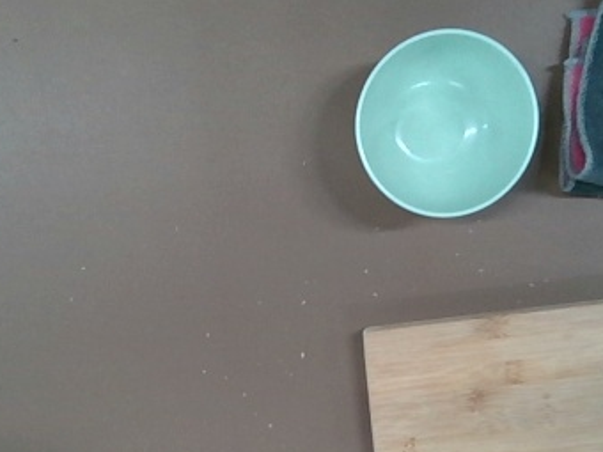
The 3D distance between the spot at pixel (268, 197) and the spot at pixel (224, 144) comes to five centimetres.
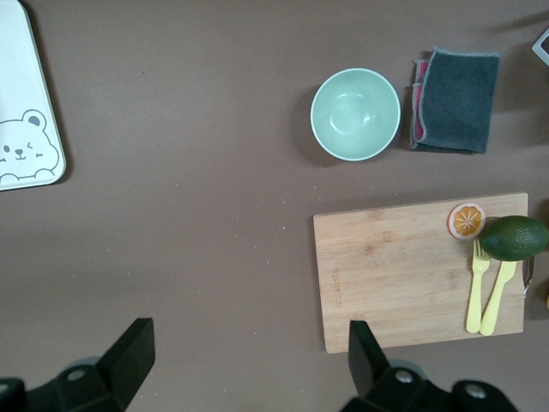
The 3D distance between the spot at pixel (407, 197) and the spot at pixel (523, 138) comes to nineteen centimetres.
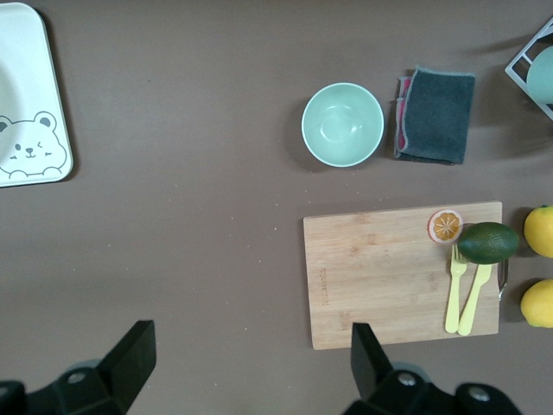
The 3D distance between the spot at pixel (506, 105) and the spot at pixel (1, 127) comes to eighty-one centimetres.
